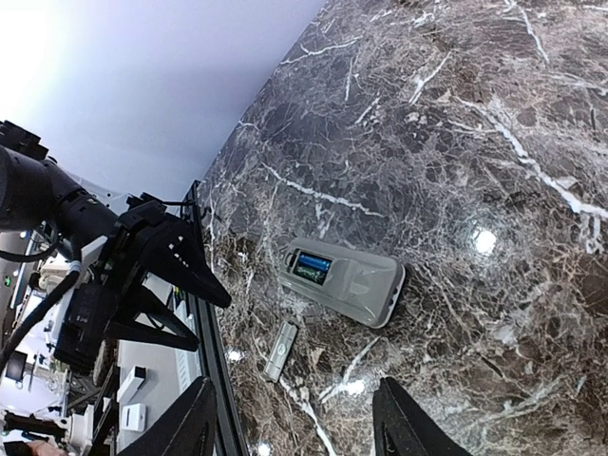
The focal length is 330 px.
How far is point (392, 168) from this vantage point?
0.881 ft

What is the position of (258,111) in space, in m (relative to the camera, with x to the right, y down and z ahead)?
(-0.072, -0.234, 0.619)

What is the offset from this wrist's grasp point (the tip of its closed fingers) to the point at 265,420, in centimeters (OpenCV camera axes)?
(-2.8, 12.5, 17.1)

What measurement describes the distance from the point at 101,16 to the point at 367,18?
0.55 meters

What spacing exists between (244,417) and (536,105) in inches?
14.58

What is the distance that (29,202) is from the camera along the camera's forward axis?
16.5cm

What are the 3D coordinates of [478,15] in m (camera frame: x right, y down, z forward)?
(0.183, -0.213, 0.242)

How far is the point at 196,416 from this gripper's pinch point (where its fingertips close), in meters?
0.03

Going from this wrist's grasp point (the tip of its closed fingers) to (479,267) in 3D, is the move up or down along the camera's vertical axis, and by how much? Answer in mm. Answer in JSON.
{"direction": "up", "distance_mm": 29}

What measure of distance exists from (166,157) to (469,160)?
692 millimetres

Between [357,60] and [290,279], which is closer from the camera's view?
[290,279]

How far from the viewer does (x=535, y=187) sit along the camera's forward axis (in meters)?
0.16

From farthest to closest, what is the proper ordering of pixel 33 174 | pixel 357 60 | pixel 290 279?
pixel 357 60 > pixel 290 279 > pixel 33 174

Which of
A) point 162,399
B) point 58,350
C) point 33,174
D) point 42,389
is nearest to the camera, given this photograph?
point 58,350

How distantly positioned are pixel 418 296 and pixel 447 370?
0.06 metres

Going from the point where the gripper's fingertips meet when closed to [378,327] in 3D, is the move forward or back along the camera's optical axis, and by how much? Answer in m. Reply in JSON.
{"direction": "forward", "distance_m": 0.116}

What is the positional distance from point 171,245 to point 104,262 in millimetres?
55

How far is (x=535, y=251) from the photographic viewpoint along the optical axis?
0.15 meters

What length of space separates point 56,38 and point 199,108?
1.284 ft

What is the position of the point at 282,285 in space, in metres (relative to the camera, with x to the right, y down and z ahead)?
(-0.013, 0.057, 0.328)

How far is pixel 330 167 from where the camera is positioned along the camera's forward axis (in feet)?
1.13

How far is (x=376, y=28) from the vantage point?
15.26 inches

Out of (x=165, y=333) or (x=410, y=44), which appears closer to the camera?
(x=165, y=333)

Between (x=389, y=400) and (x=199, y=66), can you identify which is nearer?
(x=389, y=400)

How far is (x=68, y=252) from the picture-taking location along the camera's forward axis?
206 millimetres

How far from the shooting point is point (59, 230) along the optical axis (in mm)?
204

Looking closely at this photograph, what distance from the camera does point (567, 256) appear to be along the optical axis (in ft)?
0.43
